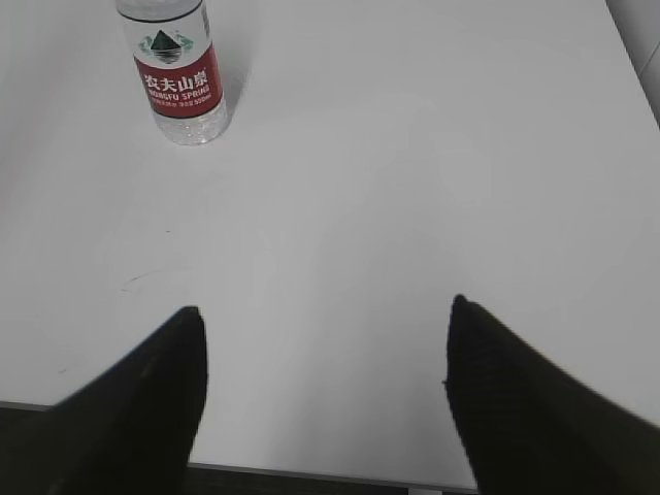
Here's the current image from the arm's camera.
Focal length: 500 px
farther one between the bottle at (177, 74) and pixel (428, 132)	pixel (428, 132)
